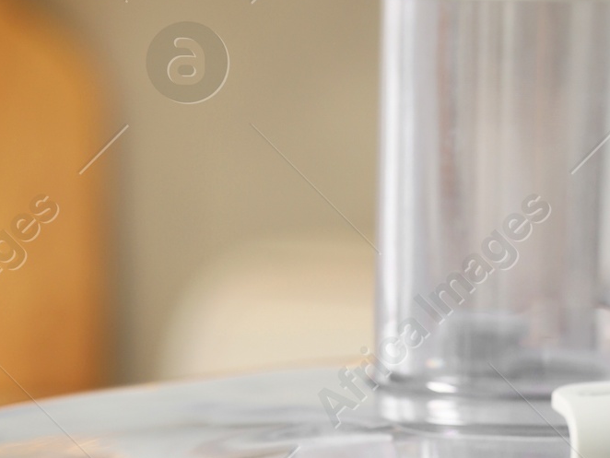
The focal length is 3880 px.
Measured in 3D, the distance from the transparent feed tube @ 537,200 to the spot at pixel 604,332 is 3.8 centimetres.
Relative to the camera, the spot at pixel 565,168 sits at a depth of 98.0 centimetres.
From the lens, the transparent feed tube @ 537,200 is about 98.5 centimetres away.
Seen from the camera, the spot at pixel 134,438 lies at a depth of 96.9 centimetres.
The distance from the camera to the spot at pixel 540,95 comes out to 97.2 centimetres.
